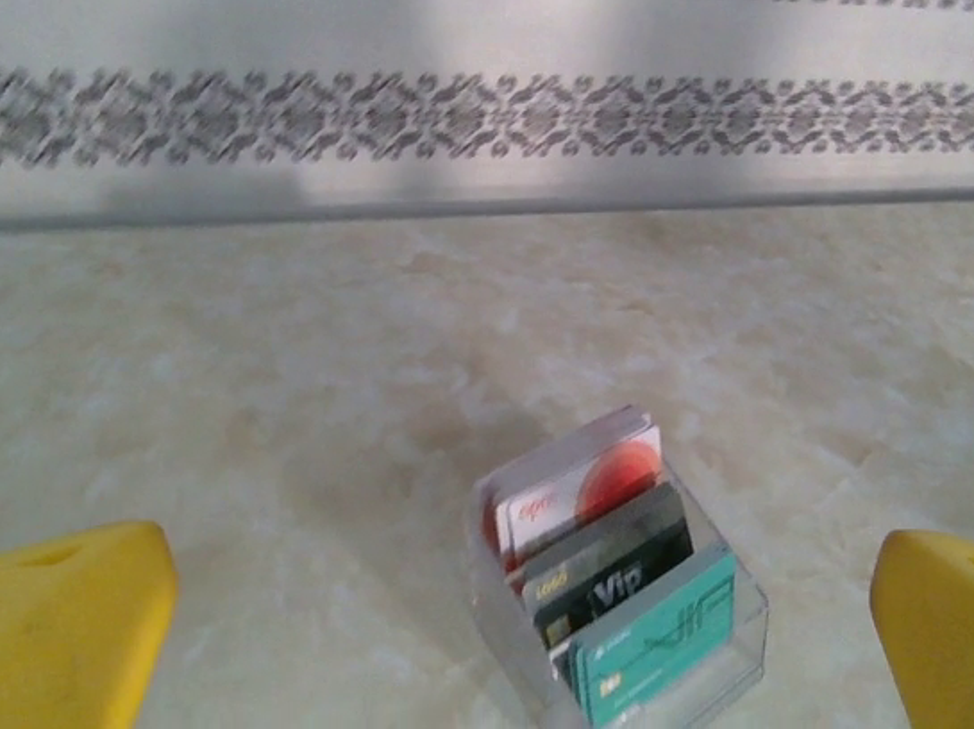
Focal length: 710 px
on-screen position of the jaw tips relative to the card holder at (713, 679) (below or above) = above
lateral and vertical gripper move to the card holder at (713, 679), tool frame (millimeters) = 89 to the right, then 225 down
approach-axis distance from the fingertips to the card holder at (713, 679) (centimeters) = 14.6
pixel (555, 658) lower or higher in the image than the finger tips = lower
